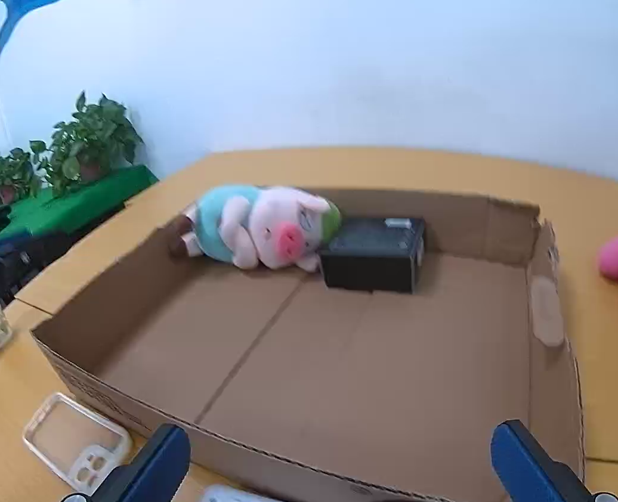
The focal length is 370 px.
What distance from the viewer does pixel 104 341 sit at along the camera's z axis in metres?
0.359

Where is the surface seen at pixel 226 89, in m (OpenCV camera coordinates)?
(-0.254, -0.504, 1.032)

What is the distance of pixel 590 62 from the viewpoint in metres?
0.578

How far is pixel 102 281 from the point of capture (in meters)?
0.360

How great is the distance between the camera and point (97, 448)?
0.831 ft

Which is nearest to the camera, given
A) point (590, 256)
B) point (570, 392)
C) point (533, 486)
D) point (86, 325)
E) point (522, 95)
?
point (533, 486)

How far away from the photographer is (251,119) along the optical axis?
105.8 cm

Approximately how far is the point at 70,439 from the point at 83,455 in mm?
33

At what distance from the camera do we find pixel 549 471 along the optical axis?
0.204 feet

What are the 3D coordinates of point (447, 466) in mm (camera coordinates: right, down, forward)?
(93, 143, 202)

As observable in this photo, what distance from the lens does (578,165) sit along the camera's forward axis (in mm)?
710

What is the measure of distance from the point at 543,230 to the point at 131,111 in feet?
4.529

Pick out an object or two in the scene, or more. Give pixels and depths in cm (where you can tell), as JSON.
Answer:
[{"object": "black box", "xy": [377, 253], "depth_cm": 36.2}, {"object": "clear phone case", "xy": [76, 443]}, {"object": "cardboard box", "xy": [350, 476]}, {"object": "plush pig", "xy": [260, 226], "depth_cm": 41.1}]

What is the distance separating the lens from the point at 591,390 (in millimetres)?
229

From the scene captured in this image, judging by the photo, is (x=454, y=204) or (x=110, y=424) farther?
(x=454, y=204)

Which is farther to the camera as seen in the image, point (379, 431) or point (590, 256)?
point (590, 256)

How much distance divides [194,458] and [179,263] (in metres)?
0.285

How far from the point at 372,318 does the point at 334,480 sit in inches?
8.51
